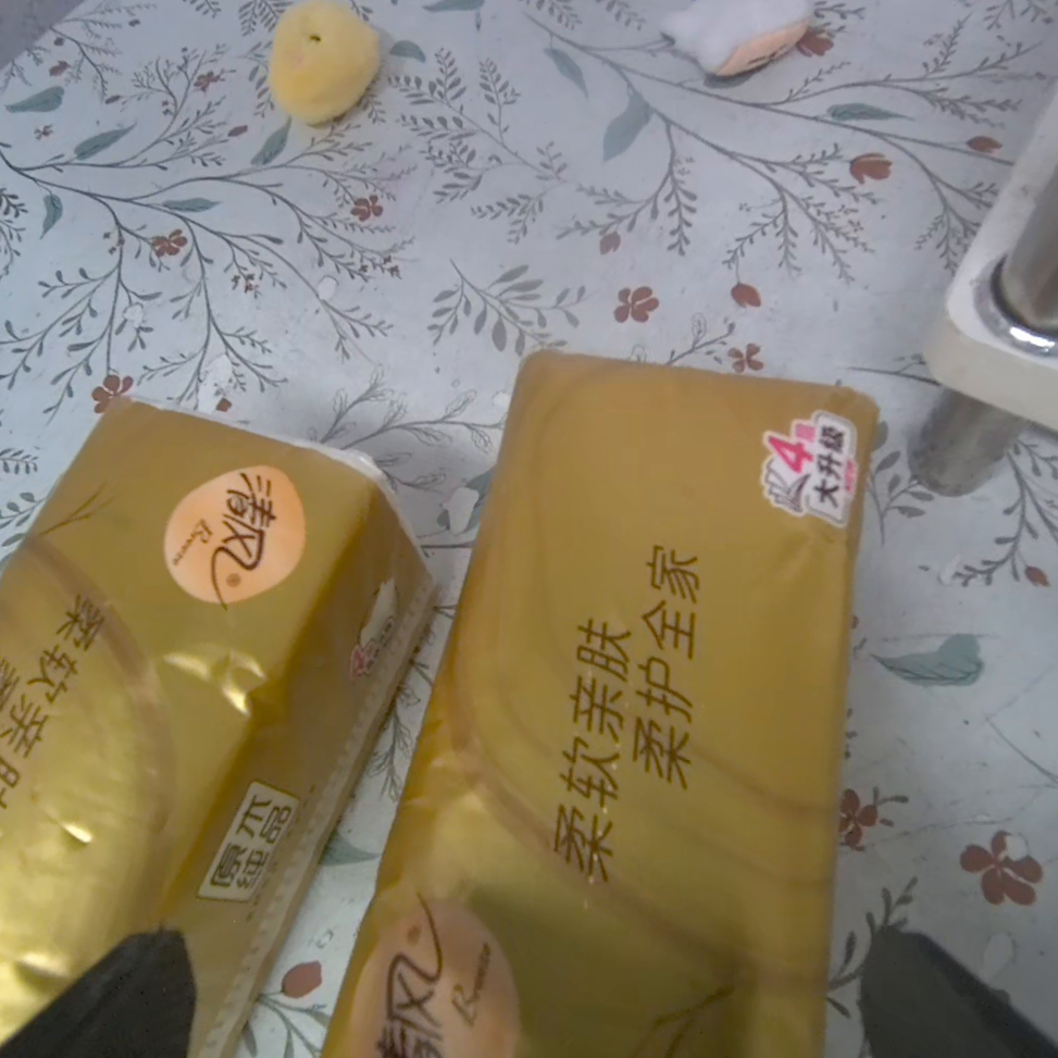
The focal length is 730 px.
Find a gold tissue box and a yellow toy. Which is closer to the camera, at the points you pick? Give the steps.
Gold tissue box: pixel (116, 770), depth ≈ 14.5 cm
Yellow toy: pixel (327, 45), depth ≈ 32.4 cm
Comparison: 14.5 < 32.4
Closer: gold tissue box
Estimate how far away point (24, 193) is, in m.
0.35
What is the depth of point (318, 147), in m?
0.34
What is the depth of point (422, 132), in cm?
32.9
